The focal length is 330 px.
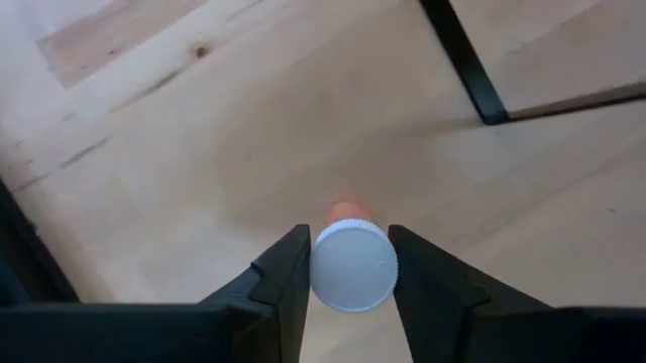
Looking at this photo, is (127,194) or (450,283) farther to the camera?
(127,194)

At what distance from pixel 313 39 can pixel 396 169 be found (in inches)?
2.76

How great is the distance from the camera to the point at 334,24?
146mm

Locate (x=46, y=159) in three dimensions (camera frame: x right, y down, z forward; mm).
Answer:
(-132, -12, 154)

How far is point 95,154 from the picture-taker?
0.154 meters

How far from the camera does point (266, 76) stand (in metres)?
0.149

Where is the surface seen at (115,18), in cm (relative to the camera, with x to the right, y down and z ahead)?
(-9.5, -7.5, 14.7)

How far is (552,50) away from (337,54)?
9.6cm

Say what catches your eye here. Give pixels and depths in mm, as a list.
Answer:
- capped bottle [352,264]: 92 mm

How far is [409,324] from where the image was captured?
86mm

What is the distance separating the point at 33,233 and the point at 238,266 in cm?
9.9

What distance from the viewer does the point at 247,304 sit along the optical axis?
0.058 m

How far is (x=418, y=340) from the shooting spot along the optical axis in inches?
3.18

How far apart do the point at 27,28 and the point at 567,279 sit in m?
0.278

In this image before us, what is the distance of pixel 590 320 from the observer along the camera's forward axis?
35 millimetres

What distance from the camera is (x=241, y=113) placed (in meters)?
0.151
